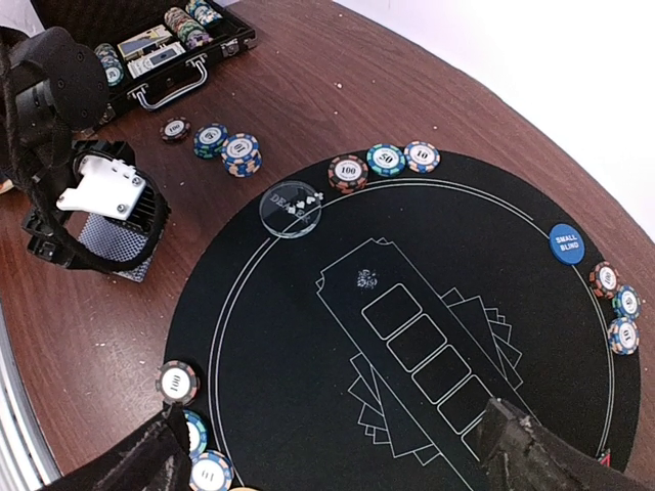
- Sideways adjustment for the blue disc near (567, 244)?
- 255 mm right.
- Along the gripper's axis, how far is the blue disc near (567, 244) ahead of the jaws?
- 231 mm.
